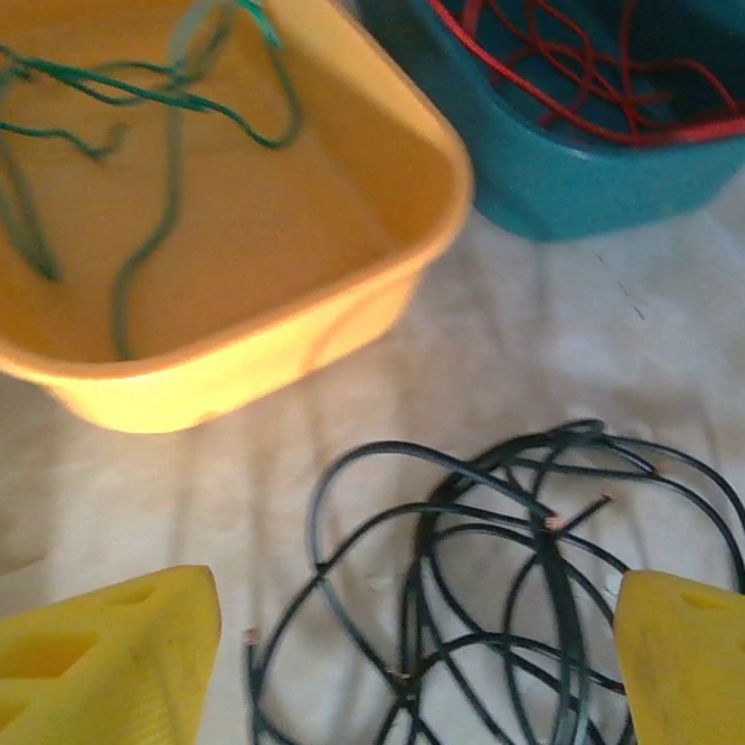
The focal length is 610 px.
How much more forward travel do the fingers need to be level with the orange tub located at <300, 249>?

18.4 cm.

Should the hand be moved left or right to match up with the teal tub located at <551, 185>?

Right.

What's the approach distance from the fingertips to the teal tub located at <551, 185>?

17.5 cm.

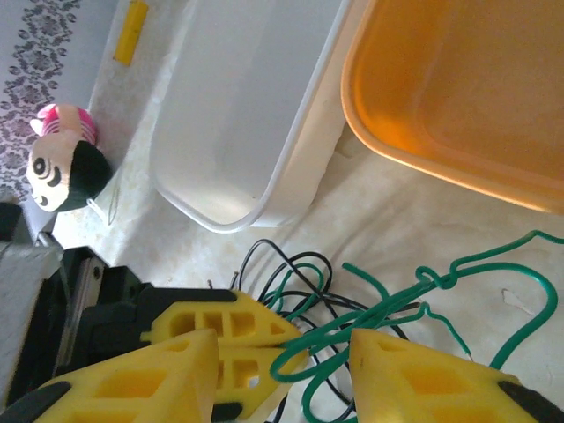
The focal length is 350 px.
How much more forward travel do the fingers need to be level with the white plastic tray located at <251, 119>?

26.6 cm.

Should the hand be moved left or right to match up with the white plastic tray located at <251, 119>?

Left.

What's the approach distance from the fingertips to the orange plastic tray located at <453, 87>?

15.8 cm.

